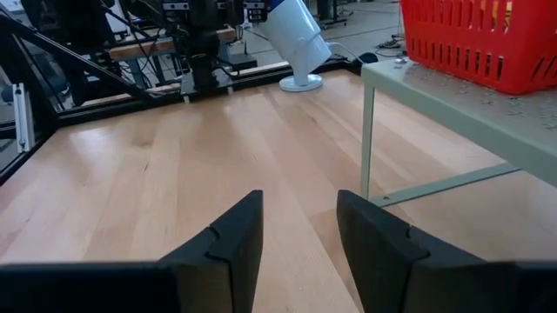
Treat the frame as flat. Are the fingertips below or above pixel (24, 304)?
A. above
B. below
A
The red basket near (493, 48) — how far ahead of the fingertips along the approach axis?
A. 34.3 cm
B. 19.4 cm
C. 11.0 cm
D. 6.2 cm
D
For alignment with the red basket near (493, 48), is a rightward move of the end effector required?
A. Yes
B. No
A
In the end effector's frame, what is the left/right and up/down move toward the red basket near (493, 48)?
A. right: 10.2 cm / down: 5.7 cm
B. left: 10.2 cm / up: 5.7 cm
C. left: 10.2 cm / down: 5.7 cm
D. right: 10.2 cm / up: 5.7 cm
D
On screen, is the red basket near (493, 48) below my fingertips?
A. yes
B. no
B
